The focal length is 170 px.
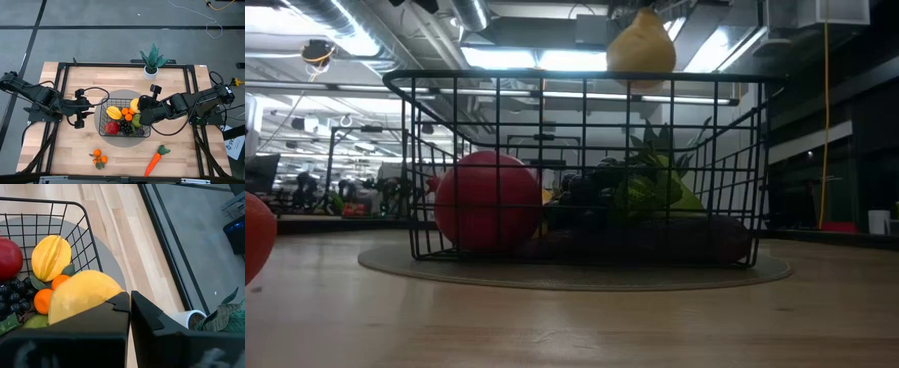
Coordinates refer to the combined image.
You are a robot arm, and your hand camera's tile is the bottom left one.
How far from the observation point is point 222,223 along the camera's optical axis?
2.693 metres

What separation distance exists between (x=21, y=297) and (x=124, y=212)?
42.1cm

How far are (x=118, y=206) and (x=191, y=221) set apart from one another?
81.39 inches

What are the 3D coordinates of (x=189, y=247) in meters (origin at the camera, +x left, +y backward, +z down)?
(-0.812, -2.093, -0.339)

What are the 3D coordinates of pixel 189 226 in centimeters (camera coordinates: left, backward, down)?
(-88.9, -227.2, -65.9)

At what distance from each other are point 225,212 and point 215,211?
0.281 m

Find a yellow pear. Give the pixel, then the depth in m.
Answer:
(81, 294), 0.101 m

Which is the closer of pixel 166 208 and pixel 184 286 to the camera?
pixel 184 286

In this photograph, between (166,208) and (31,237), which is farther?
(166,208)

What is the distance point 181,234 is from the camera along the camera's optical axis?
2122 mm

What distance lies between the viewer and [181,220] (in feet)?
7.321

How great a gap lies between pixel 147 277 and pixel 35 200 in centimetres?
34.9

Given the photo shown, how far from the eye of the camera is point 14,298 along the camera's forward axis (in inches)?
9.95

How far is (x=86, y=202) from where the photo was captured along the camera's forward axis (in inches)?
19.46

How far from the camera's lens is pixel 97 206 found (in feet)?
1.665

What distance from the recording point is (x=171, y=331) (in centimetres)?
6.4

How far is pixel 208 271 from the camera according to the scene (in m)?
2.102

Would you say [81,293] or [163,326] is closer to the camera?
[163,326]
